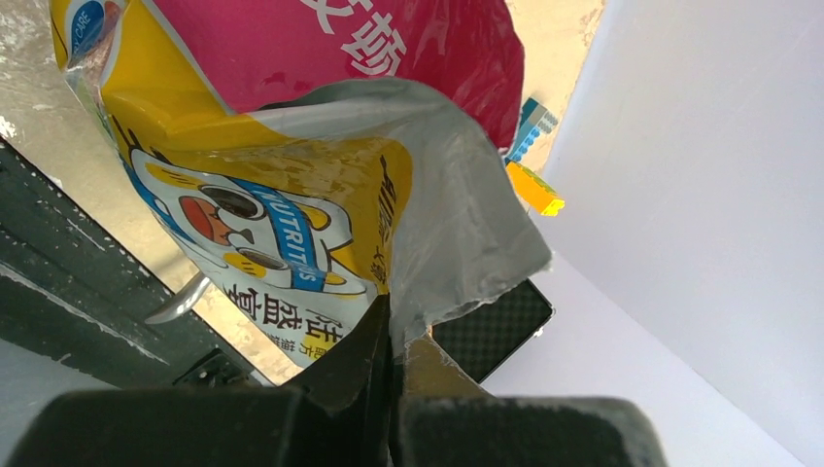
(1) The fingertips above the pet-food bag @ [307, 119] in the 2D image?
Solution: No
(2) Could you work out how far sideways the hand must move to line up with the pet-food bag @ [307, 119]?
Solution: 2.2 centimeters left
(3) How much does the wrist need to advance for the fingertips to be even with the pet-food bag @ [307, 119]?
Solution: Around 1.9 centimeters
